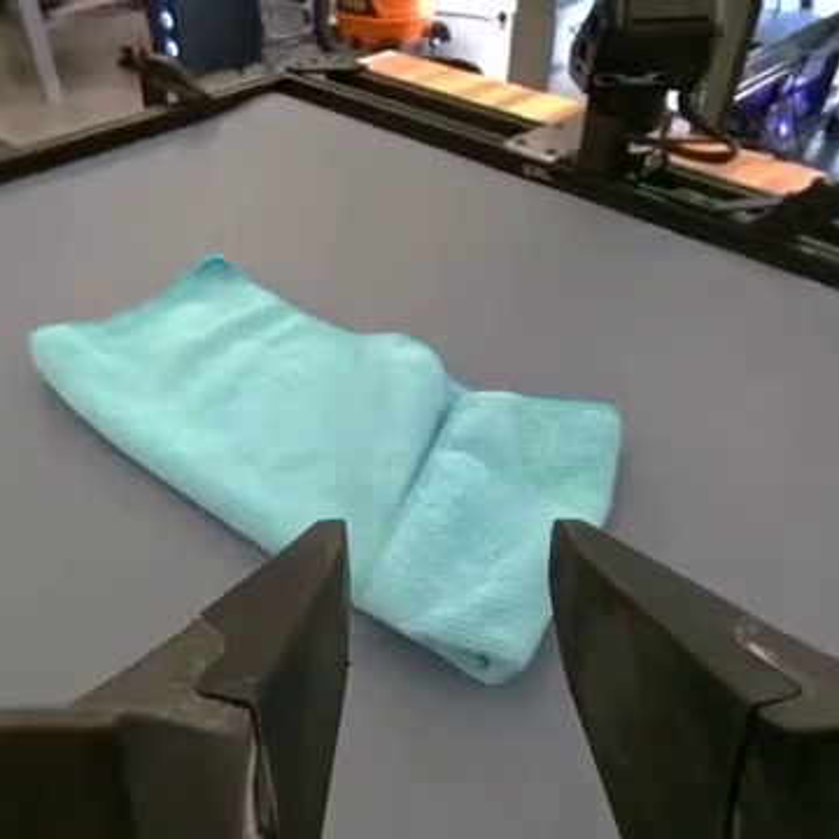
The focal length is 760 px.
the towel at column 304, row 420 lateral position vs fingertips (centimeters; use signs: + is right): -5
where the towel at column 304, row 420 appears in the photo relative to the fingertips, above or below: above
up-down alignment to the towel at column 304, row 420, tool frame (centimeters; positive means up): -7
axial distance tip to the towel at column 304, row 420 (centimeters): 27
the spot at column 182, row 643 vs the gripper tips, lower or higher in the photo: lower
